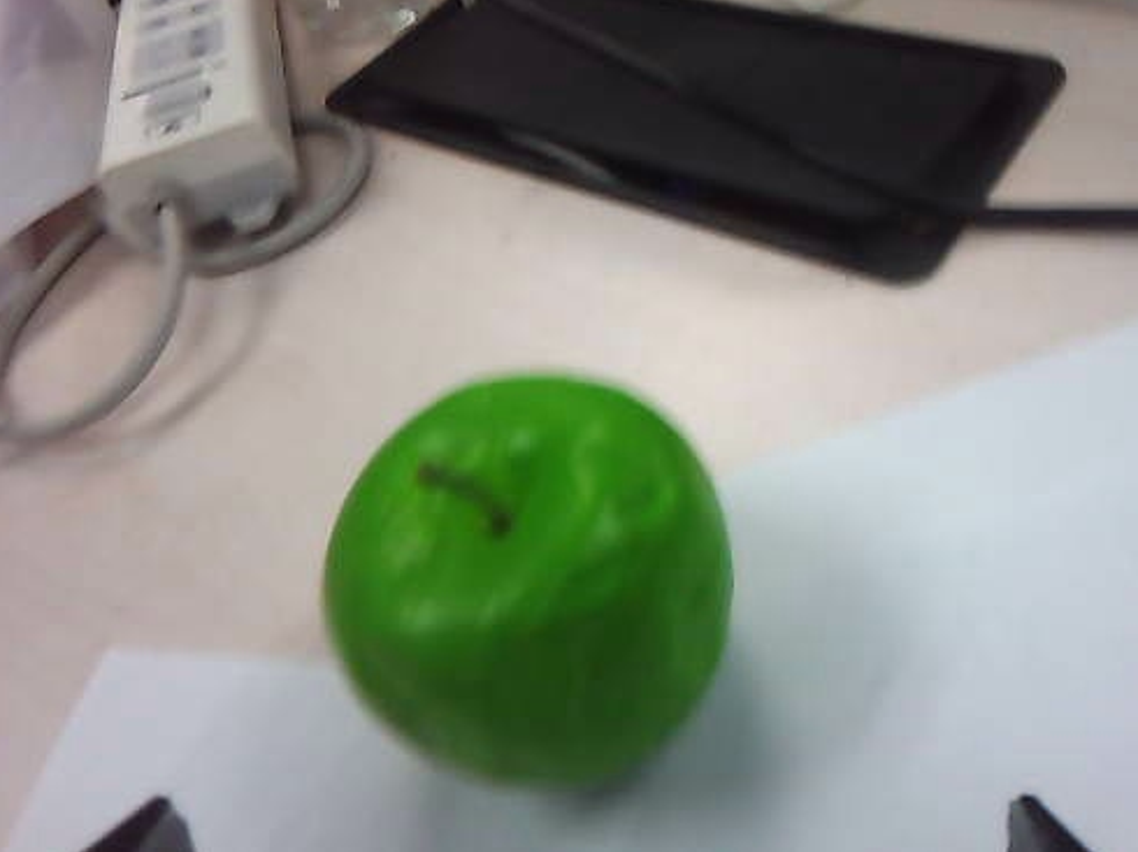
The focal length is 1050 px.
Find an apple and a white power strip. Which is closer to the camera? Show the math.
Apple: at (526, 588), depth ≈ 18.2 cm
White power strip: at (196, 121), depth ≈ 35.0 cm
Compare the depths: 18.2 < 35.0
Closer to the camera: apple
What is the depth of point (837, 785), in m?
0.22
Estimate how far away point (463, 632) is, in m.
0.18
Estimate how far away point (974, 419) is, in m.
0.27
